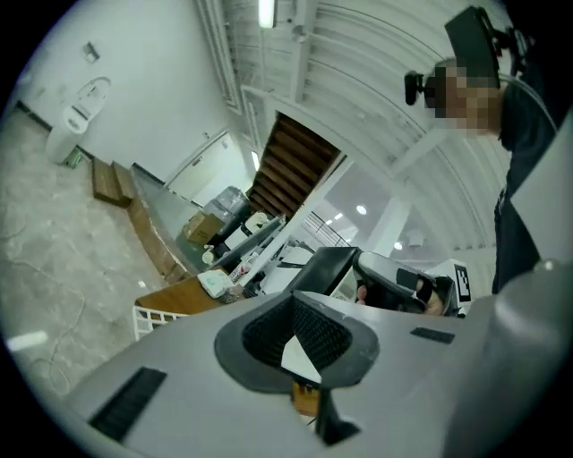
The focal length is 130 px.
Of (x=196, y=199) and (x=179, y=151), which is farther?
(x=196, y=199)

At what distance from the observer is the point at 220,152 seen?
10.268 ft

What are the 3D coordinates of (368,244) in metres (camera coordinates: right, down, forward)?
(0.931, 0.192, 1.433)

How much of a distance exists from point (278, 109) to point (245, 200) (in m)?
1.665

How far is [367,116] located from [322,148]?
834 mm

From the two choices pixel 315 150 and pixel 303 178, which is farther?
pixel 303 178

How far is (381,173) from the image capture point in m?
1.529

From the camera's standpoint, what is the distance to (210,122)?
2264 millimetres

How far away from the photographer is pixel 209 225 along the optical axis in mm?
1739

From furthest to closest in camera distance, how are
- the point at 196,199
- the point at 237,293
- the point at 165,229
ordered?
the point at 196,199 → the point at 165,229 → the point at 237,293

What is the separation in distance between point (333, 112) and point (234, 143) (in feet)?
9.522

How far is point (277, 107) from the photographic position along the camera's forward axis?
1.759 metres

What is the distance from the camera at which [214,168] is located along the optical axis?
131.95 inches

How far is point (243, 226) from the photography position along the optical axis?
2102 mm

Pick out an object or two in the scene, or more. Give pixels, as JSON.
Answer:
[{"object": "shelf", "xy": [154, 315]}]

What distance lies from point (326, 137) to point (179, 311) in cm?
227.6

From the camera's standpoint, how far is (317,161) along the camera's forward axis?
2.189 metres

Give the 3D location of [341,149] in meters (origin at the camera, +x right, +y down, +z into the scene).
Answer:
(0.763, -1.126, 1.705)
